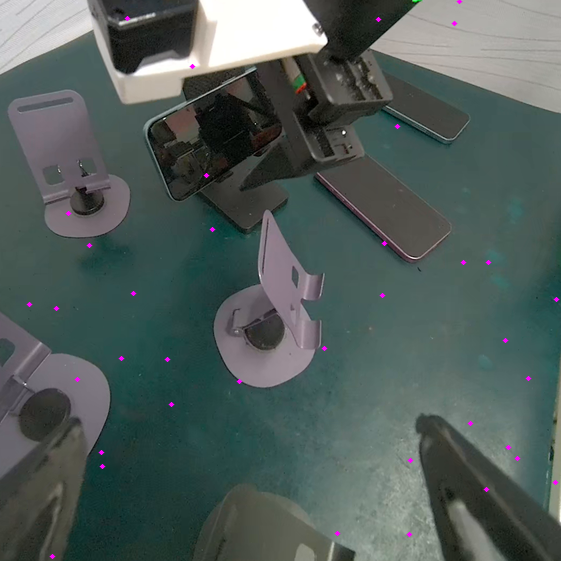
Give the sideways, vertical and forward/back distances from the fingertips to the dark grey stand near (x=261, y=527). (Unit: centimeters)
0.6 centimetres right, 9.1 centimetres down and 2.6 centimetres forward
